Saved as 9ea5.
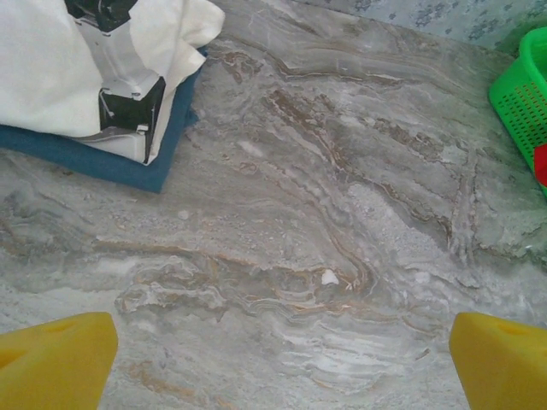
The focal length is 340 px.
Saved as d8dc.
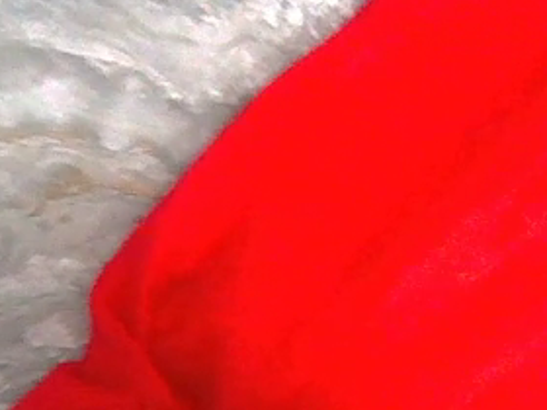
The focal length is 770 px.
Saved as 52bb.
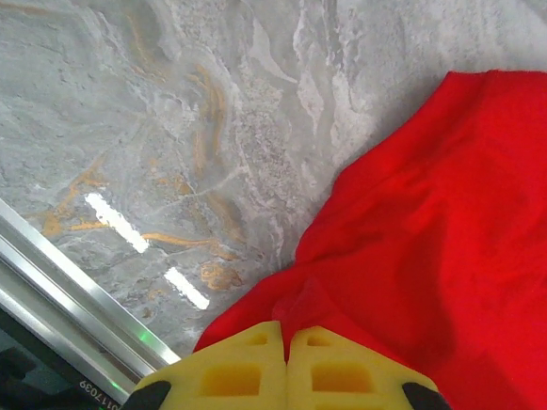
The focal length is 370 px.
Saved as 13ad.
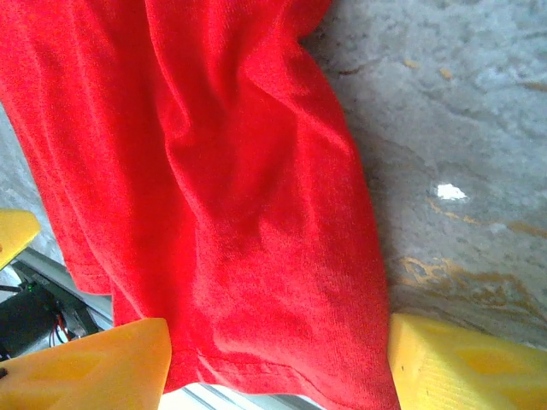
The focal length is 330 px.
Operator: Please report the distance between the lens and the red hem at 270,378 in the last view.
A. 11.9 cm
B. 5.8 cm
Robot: A
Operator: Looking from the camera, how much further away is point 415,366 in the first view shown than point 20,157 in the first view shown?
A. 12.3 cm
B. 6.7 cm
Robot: B
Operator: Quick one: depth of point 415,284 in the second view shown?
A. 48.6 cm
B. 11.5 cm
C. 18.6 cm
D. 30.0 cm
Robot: C
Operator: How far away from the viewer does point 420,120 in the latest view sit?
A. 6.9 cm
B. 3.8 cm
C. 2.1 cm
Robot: A
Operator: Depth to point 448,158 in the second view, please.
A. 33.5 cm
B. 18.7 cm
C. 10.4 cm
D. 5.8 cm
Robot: B
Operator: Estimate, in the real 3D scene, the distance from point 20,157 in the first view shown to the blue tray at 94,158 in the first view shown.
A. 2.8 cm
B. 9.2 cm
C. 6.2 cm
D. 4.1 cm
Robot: B
